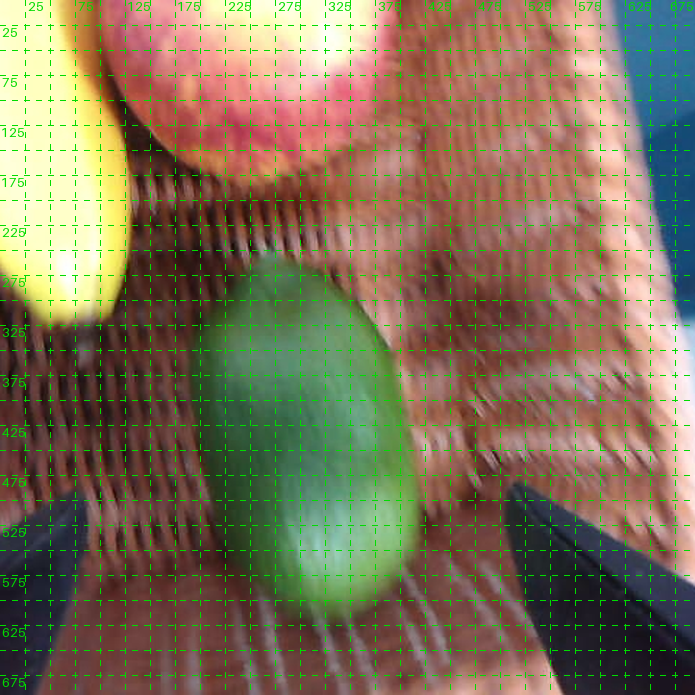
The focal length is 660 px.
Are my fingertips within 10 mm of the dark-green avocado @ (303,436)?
No.
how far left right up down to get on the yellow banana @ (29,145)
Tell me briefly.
Just 63 mm left and 61 mm up.
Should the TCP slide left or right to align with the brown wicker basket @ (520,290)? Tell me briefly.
Going by the photo, right.
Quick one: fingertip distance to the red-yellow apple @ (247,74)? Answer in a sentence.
That's about 90 mm.
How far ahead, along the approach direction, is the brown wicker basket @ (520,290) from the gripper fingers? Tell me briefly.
67 mm.
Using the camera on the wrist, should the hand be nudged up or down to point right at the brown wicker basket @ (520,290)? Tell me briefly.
In the picture, up.
